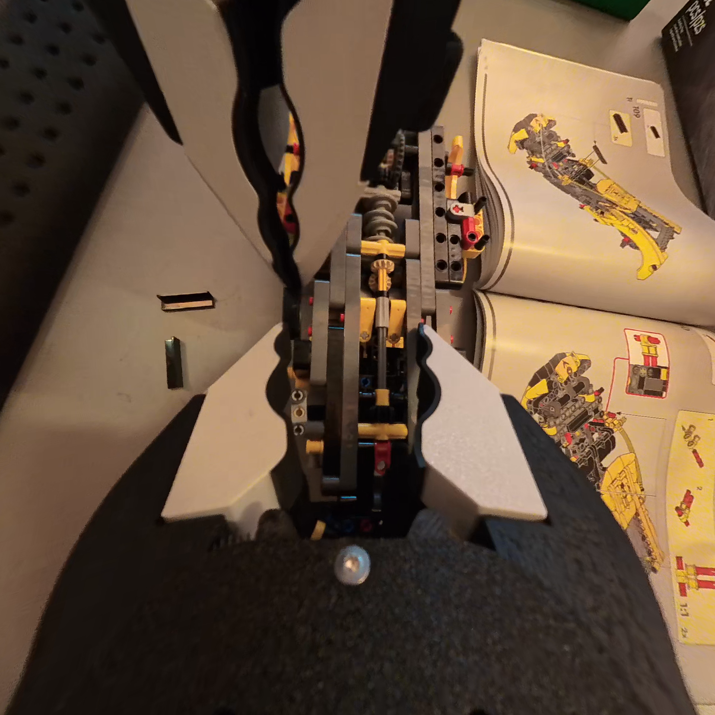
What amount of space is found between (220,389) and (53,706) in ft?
0.214

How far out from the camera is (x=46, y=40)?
208 mm

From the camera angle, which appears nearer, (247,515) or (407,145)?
(247,515)

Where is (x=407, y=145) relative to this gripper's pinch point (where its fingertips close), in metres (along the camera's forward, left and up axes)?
(0.026, -0.031, 0.111)

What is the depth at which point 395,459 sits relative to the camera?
0.469 ft

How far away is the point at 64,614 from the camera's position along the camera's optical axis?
47 mm

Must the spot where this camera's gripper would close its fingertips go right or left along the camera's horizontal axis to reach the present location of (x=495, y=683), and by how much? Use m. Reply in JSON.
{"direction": "right", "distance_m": 0.018}

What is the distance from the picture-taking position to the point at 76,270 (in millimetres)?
199

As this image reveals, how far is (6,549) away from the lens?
0.164 metres

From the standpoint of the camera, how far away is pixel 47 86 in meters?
0.201

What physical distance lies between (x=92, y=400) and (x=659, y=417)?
0.380m

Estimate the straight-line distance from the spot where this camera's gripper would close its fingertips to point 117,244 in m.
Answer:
0.184

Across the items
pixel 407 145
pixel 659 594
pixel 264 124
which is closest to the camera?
pixel 264 124

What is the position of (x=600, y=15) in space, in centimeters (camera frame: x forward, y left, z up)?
(31.8, -25.8, 36.2)

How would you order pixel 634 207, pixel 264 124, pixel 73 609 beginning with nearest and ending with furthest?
pixel 73 609
pixel 264 124
pixel 634 207

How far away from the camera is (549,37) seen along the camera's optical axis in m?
0.301

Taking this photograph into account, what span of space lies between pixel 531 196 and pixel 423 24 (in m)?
0.194

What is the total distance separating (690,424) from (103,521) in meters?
0.329

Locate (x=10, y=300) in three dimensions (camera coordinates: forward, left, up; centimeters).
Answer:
(17.8, 20.5, 3.4)

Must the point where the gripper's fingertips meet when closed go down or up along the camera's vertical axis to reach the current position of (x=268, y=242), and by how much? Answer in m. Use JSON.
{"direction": "up", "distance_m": 0.031}

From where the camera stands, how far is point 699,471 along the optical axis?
0.218m

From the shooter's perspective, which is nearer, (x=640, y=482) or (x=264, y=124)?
(x=264, y=124)

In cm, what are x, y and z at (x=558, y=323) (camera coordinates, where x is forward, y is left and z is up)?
(21.3, -14.3, 2.4)

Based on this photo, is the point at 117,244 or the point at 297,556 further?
the point at 117,244

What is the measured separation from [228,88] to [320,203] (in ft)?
0.121

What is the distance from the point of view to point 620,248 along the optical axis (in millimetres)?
205

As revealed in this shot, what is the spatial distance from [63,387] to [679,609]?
424mm
